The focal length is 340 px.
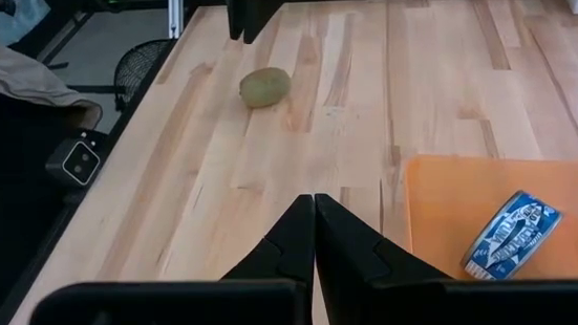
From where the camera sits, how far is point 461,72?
0.475m

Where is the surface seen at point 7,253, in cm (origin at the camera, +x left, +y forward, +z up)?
(33.7, 40.5, -10.9)

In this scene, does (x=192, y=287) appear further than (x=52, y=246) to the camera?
No

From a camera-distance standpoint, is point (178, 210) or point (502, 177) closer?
point (502, 177)

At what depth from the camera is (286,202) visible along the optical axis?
0.386 meters

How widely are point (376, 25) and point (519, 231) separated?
423 millimetres

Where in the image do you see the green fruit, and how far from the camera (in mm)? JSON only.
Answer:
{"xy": [265, 87], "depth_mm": 467}

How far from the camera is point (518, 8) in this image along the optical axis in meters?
0.544

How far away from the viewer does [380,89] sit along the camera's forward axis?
1.555 feet

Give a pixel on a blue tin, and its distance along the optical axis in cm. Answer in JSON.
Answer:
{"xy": [512, 234], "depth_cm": 25.1}

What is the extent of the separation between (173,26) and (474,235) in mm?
589

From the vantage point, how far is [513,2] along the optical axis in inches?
21.88

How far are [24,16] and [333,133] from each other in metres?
2.526

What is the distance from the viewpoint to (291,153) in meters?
0.428

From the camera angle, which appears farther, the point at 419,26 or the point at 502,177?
the point at 419,26

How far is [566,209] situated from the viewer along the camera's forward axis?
335 mm

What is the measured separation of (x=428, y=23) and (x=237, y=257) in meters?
0.473

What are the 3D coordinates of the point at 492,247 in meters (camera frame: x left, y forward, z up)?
(-0.153, 0.257, -0.064)

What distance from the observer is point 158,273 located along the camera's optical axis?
0.356 m
